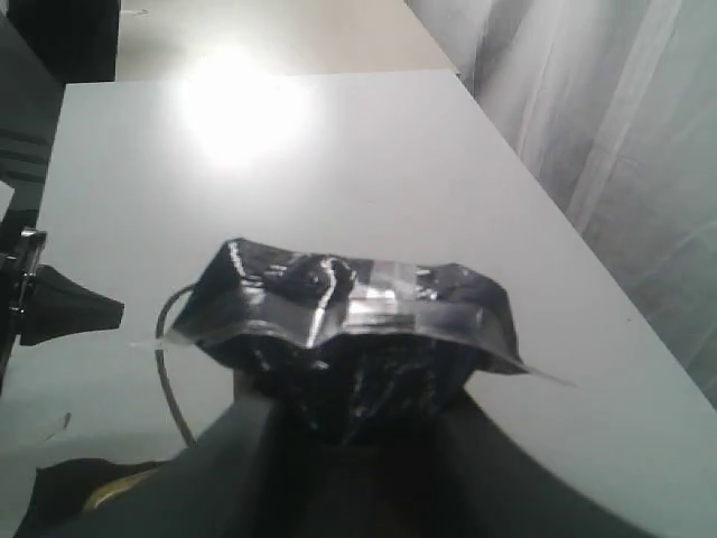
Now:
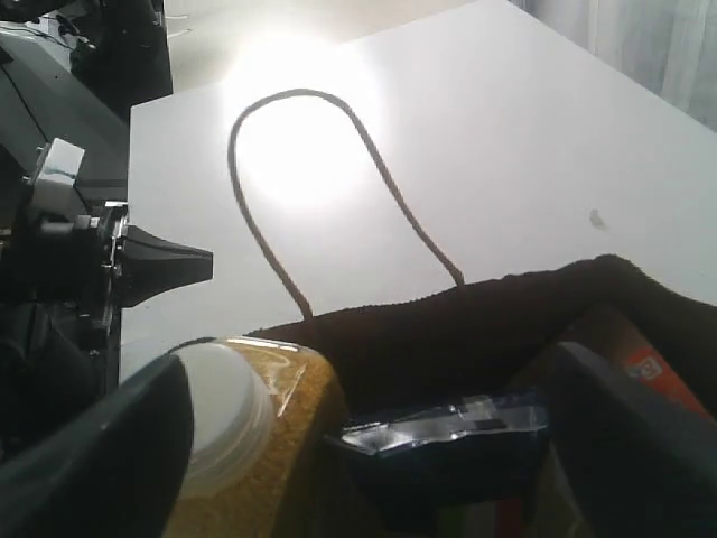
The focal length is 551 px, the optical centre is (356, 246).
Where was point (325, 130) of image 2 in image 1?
[261, 166]
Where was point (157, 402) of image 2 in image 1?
on the gripper
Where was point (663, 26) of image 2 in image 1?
[582, 146]
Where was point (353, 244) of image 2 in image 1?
hidden
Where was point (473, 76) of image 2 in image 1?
[411, 147]
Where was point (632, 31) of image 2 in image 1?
[556, 139]
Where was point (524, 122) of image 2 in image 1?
[445, 208]
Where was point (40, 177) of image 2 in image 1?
out of view
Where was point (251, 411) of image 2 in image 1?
out of view
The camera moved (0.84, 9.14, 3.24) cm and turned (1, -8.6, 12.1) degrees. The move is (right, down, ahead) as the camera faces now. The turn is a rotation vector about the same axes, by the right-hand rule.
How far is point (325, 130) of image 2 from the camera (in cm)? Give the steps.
In image 1: (261, 166)
Lens distortion: small
With the camera's turn undone = (261, 166) rotated by (-1, 8.6, -12.1) degrees = (331, 190)
Disparity in y = 190 − 130 = 60 px
Pixels from centre = 190 − 246 = -56 px
Depth = (focal length × move down − pixels from centre × move ahead) / disparity = (551 × 9.14 − (-56) × 3.24) / 60 = (5036.14 − (-181.44)) / 60 = 5217.58 / 60 = 87.0 cm
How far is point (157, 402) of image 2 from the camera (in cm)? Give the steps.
In image 1: it moves with the camera, so can't triangulate
Estimated depth ≈ 10.2 cm
